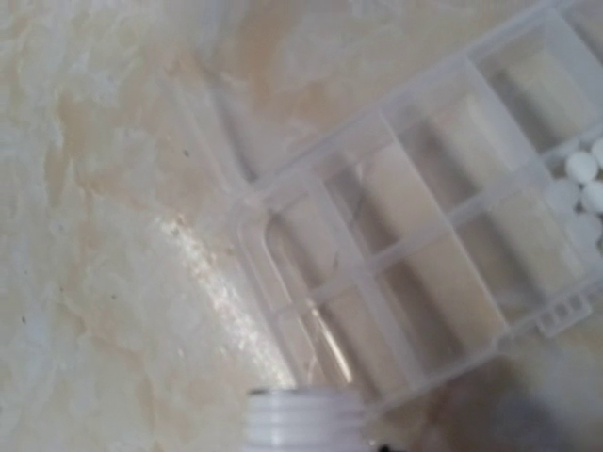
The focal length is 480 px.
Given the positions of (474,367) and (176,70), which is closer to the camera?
(474,367)

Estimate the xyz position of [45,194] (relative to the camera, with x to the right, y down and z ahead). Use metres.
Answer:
(-0.105, -0.013, 0.187)

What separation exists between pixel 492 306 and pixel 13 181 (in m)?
0.199

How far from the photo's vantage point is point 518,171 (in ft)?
0.393

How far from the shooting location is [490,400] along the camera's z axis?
0.114 metres

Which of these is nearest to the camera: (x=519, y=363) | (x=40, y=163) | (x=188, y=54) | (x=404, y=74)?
(x=519, y=363)

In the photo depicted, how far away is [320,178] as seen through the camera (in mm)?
141

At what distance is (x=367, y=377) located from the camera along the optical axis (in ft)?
0.417

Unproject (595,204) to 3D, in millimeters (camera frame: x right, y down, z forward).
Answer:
(76, -5, 111)

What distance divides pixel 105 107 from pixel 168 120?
0.111 feet

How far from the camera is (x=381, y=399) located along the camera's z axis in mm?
125

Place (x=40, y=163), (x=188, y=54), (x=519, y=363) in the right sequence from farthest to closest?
1. (x=40, y=163)
2. (x=188, y=54)
3. (x=519, y=363)

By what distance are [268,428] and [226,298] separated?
0.071 metres

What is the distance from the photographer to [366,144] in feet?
0.449

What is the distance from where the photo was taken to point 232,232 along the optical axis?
0.150 metres

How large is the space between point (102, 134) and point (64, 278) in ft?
0.190

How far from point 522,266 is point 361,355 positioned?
1.93 inches

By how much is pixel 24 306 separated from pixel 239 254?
10.5 cm

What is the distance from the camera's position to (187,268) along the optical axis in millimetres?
154

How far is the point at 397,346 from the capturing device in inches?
4.95

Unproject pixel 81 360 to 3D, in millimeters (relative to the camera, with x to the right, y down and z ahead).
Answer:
(-80, 50, 167)

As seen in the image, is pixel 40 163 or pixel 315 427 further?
pixel 40 163

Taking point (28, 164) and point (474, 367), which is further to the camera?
point (28, 164)
